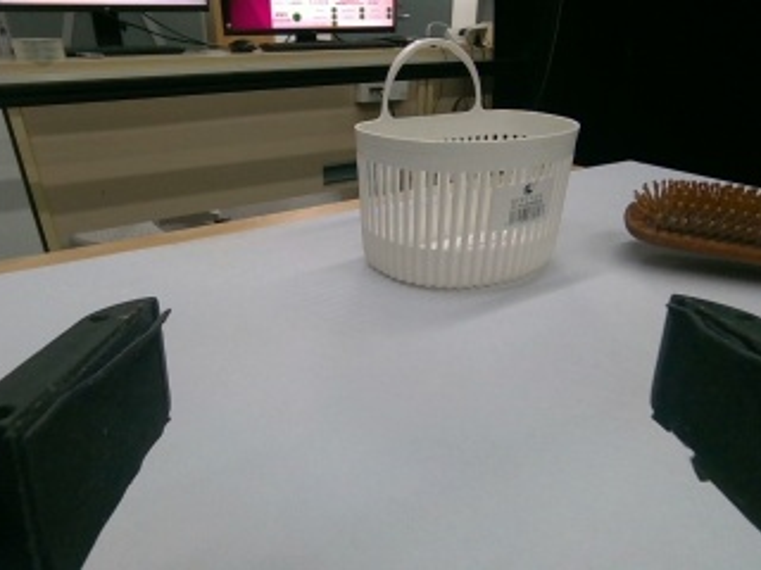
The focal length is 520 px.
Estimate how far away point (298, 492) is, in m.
0.199
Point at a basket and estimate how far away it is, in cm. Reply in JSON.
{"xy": [462, 172], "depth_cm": 31.1}
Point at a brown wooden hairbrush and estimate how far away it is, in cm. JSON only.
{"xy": [745, 224], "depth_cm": 35.8}
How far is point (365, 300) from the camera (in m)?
0.345
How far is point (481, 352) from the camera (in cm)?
28.5
